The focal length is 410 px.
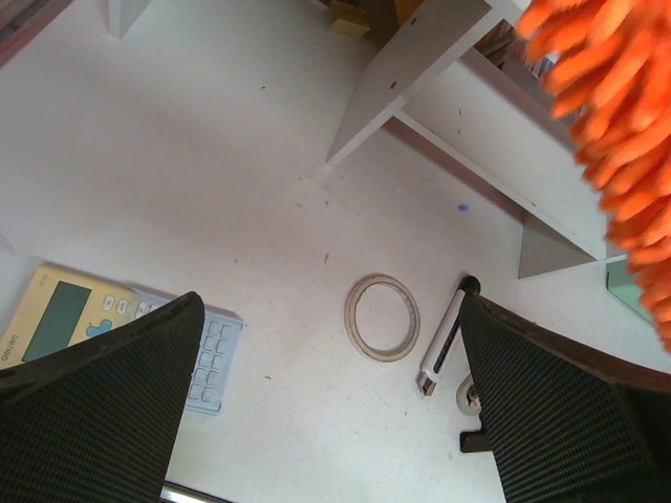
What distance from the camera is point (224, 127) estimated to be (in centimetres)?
42.0

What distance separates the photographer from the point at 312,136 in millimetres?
471

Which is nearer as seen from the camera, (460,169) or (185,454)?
(185,454)

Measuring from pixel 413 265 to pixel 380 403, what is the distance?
16.3cm

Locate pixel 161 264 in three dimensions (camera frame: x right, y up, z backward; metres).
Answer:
(-0.151, -0.012, -0.356)

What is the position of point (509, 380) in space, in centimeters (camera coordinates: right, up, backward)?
(4.4, -3.3, -10.4)

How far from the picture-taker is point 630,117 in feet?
0.433

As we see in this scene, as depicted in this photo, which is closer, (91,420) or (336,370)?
(91,420)

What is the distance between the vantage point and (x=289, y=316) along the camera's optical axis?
40.0 centimetres

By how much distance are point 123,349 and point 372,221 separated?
39.8 centimetres

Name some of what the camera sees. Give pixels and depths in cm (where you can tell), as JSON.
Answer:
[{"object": "tape ring", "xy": [383, 315]}, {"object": "calculator", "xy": [63, 320], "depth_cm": 30.0}, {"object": "table", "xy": [327, 314], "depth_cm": 42.0}]

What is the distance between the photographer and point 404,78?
1.185 ft

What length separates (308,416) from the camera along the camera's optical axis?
38.3 centimetres

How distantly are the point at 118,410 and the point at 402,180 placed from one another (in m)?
0.462

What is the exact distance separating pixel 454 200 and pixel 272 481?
0.398m

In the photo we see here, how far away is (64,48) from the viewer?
1.197 feet

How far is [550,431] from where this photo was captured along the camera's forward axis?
0.083m
